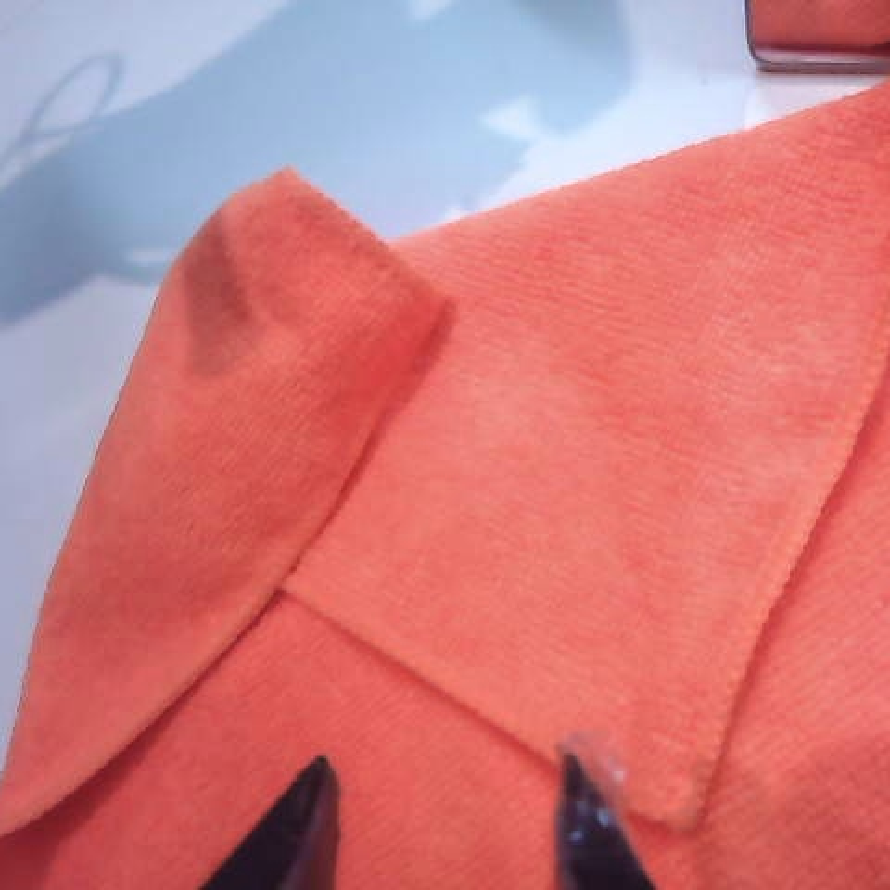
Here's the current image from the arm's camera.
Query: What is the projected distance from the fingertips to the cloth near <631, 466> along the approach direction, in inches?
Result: Something like 3.1 inches.
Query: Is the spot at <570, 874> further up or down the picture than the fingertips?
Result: The spot at <570, 874> is further down in the picture.
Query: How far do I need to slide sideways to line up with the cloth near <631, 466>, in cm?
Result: It comes to 2.8 centimetres to the right.
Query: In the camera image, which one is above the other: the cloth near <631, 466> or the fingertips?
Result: The cloth near <631, 466> appears above the fingertips in the camera image.
